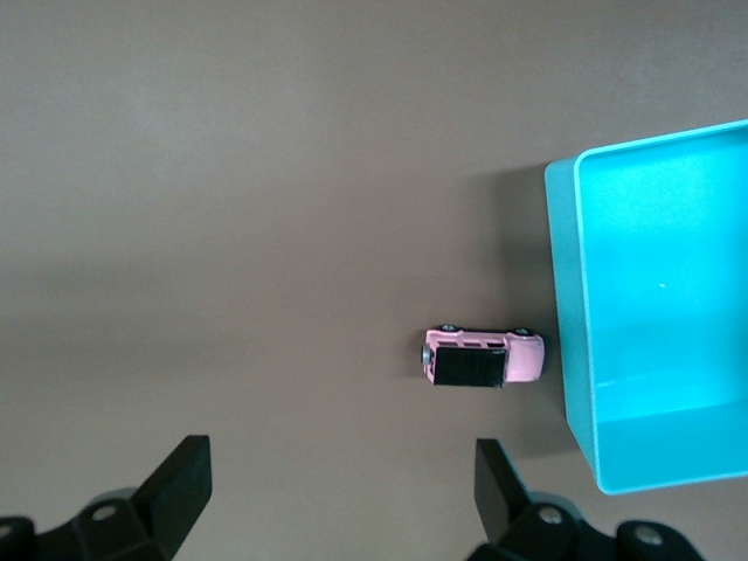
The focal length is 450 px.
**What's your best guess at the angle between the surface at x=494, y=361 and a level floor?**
3°

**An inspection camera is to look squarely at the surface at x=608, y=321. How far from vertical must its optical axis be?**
1°

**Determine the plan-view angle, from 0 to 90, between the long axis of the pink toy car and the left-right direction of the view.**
2°

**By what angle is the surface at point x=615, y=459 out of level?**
86°

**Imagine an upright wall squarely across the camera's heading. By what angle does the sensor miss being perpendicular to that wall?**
14°

